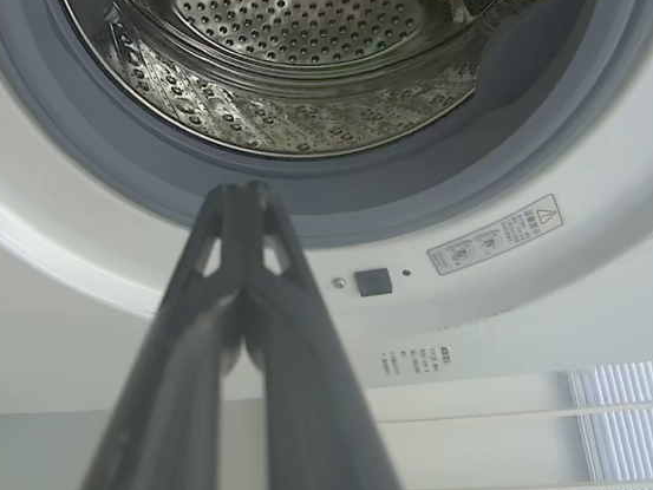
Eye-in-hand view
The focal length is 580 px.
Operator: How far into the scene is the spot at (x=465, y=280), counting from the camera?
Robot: 40.6 cm
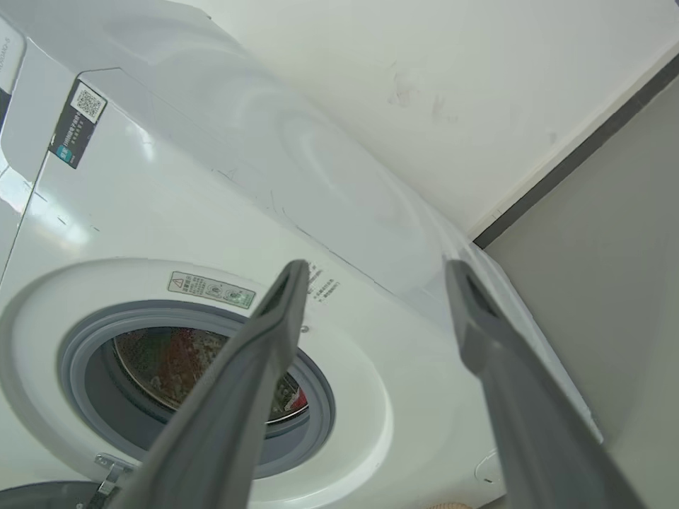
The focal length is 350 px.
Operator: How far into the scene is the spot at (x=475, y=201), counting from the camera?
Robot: 92.1 cm
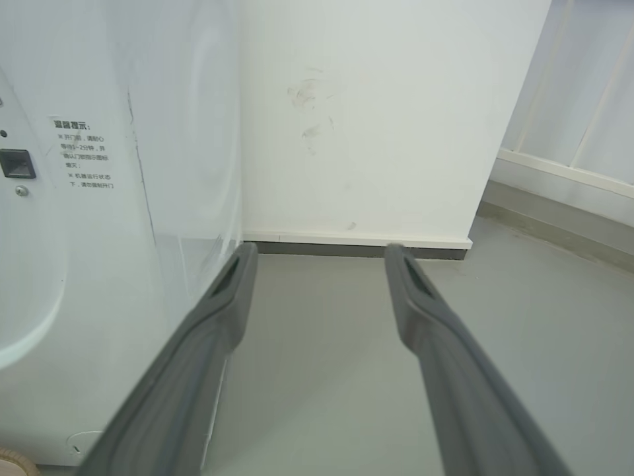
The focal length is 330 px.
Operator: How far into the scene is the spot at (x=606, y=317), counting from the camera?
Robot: 86.6 cm
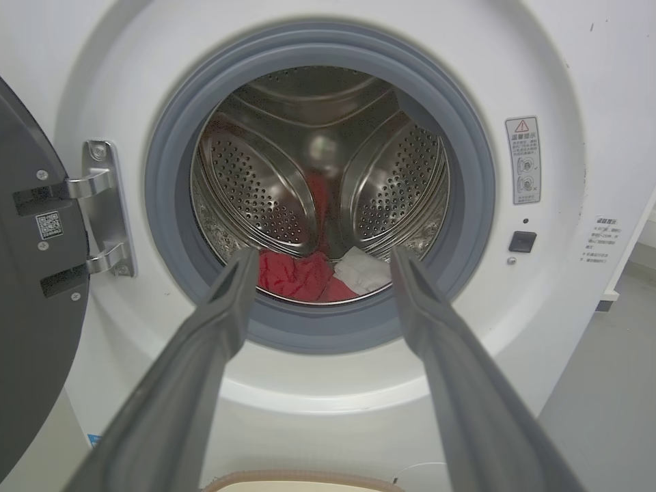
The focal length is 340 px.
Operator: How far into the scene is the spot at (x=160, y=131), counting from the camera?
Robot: 30.0 cm
